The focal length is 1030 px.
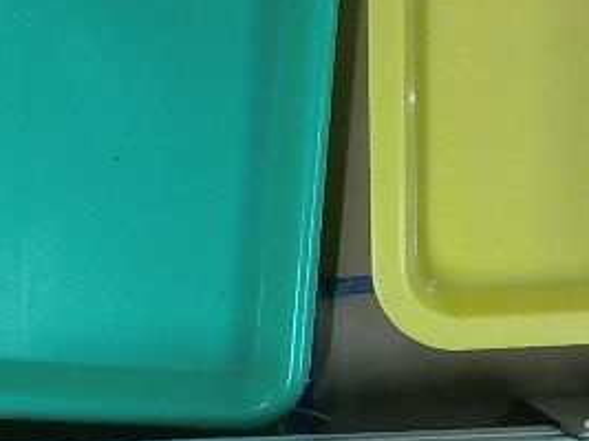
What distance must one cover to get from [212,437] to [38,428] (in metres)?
0.078

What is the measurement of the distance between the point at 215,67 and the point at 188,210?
61 mm

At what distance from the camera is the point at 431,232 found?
1.493ft

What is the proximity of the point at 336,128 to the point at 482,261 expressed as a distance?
87mm

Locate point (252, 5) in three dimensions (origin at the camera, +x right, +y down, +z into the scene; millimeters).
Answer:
(-18, -89, 443)

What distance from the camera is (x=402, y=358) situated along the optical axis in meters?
0.461

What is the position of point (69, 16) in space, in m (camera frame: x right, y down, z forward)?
(-0.094, -0.084, 0.437)

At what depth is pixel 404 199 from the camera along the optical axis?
0.426 m

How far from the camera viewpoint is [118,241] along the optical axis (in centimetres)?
44.4

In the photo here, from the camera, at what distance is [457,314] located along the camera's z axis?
17.07 inches

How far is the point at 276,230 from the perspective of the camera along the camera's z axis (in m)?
0.441

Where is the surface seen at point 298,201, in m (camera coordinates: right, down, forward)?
(0.002, -0.008, 0.429)

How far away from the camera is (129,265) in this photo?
17.52 inches

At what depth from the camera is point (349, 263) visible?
455 millimetres

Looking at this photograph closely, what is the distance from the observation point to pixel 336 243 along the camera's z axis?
0.454 m

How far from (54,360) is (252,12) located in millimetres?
172

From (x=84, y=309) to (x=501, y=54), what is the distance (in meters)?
0.210

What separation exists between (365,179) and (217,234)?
6.9 cm
